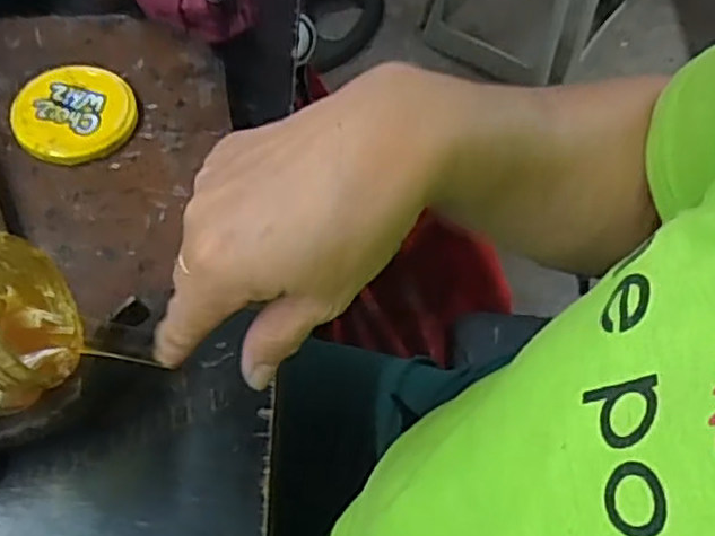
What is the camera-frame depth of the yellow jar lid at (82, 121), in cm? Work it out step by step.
Edges: (8, 116), (139, 116)
Actual size parallel to the image plane ≈ 7.9 cm
Size in pixels = 139 − 8 = 131 px
Focal length ≈ 750 px
Distance from the camera = focal length × actual size / size in pixels = 750 × 7.9 / 131 = 45.2 cm
